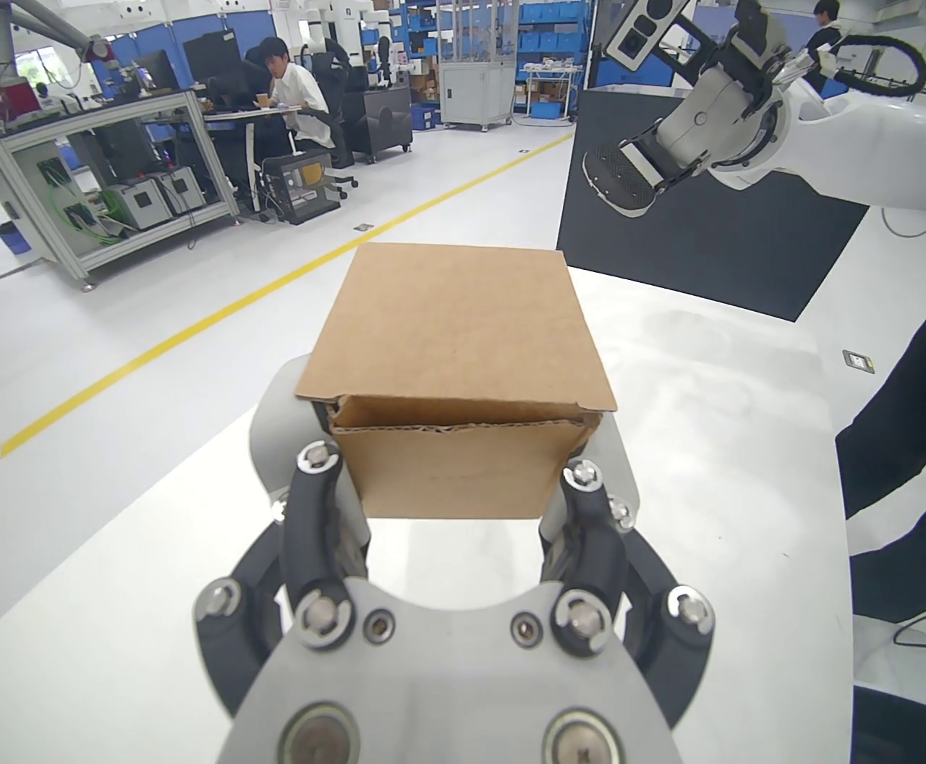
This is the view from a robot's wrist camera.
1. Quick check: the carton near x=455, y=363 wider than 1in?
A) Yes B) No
A) Yes
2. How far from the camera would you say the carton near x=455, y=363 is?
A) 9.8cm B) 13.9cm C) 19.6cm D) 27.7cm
A) 9.8cm
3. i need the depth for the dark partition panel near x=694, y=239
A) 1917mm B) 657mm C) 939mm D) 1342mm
C) 939mm
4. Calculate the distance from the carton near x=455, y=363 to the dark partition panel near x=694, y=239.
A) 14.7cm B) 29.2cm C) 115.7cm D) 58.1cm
C) 115.7cm
